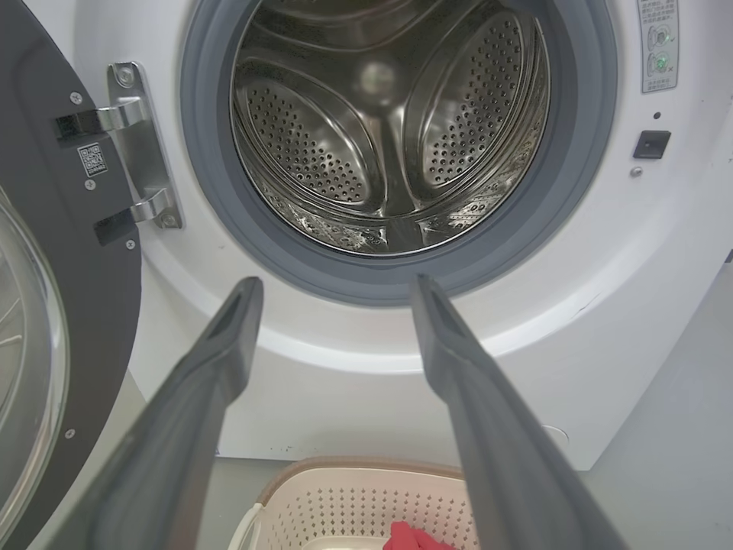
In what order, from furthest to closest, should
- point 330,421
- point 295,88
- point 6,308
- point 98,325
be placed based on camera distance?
point 295,88, point 330,421, point 98,325, point 6,308

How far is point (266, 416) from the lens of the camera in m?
0.485

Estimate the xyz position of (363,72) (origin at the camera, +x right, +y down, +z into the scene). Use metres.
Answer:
(-0.005, -0.336, 0.611)

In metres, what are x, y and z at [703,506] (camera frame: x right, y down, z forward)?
(0.468, 0.322, 0.528)

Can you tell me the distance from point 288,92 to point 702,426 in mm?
894

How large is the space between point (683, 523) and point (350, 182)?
726 mm

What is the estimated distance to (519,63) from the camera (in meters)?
0.626

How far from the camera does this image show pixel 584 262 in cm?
36.5

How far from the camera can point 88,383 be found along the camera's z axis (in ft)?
0.915

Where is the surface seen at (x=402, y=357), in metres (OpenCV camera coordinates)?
(0.040, 0.094, 0.436)

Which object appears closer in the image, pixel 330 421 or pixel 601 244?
pixel 601 244

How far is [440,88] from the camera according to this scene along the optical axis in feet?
2.095

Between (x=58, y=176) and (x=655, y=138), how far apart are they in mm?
435

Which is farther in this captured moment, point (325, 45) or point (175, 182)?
point (325, 45)

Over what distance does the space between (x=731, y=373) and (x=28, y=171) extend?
1065 millimetres

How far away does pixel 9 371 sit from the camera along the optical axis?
0.233 metres

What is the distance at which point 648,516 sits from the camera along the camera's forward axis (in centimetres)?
52.0

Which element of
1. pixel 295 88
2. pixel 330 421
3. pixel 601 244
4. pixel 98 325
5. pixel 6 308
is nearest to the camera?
pixel 6 308

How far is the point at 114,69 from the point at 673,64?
1.357ft

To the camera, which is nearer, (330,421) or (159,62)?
(159,62)

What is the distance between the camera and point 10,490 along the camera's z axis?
18.6 centimetres

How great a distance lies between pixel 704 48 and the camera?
0.843ft
